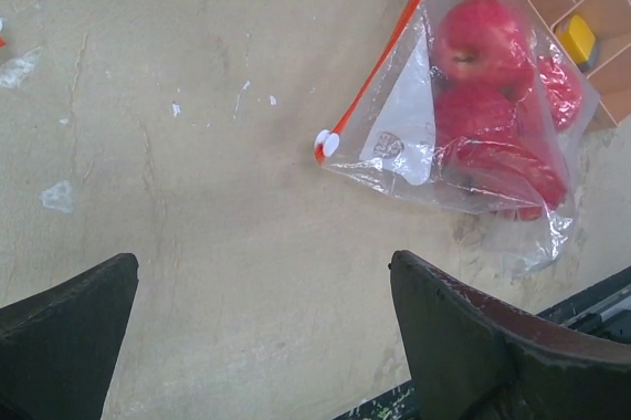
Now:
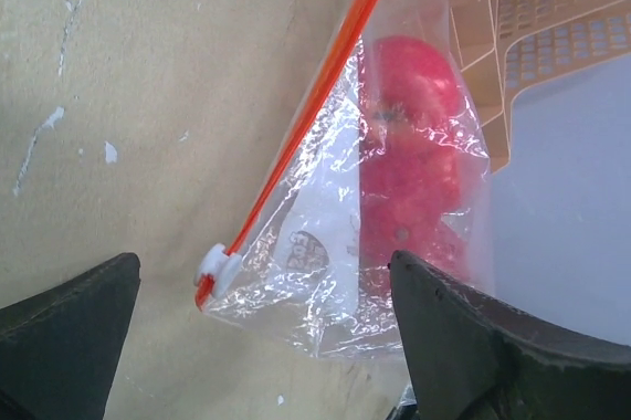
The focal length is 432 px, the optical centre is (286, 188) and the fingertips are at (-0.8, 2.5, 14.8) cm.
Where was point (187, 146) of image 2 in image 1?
[314, 95]
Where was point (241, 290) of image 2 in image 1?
[343, 157]
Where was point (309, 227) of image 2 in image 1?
[390, 129]
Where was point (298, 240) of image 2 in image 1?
[383, 136]
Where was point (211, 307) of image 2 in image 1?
[326, 164]
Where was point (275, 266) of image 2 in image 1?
[366, 148]
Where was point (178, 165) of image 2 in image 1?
[309, 105]
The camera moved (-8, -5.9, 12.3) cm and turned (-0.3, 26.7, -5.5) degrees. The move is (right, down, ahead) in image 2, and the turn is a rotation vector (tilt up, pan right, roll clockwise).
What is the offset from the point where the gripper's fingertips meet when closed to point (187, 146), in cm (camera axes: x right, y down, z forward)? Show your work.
Same point in image 1: (314, 95)
Lens distortion: small
Corrected for the turn = (314, 95) rotated by (0.3, -26.7, 5.5) degrees = (113, 78)
Shift in x = 113 - 187 = -74 px
Pixels from centre = 113 - 286 = -173 px
Depth = (focal length × move right - pixels from centre × move ahead) / shift = (432 × (-8) - (-173) × 12.3) / (-74) = (-3456 - (-2127.9)) / (-74) = -1328.1 / (-74) = 17.9 cm
Right of the camera = (x - centre x) × depth / focal length = (187 - 286) × 17.9 / 432 = -4.1 cm
Down from the camera = (y - centre y) × depth / focal length = (146 - 188) × 17.9 / 432 = -1.7 cm
Offset = (right, down, depth) - fingertips = (-4.1, -1.7, 17.9) - (-0.8, 2.5, 14.8) = (-3.3, -4.2, 3.1) cm
Between the fingers? no
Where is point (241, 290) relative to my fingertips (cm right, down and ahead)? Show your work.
Same point in image 1: (343, 157)
Lens distortion: small
Corrected for the turn = (343, 157) rotated by (0.3, -26.7, 5.5) degrees = (139, 149)
Shift in y = 149 - 290 = -141 px
Pixels from centre = 149 - 188 = -39 px
Depth = (focal length × move down - pixels from centre × move ahead) / shift = (432 × (-5.9) - (-39) × 12.3) / (-141) = (-2548.8 - (-479.7)) / (-141) = -2069.1 / (-141) = 14.7 cm
Right of the camera = (x - centre x) × depth / focal length = (241 - 286) × 14.7 / 432 = -1.5 cm
Down from the camera = (y - centre y) × depth / focal length = (290 - 188) × 14.7 / 432 = 3.5 cm
Offset = (right, down, depth) - fingertips = (-1.5, 3.5, 14.7) - (-0.8, 2.5, 14.8) = (-0.7, 1.0, -0.1) cm
Between the fingers? yes
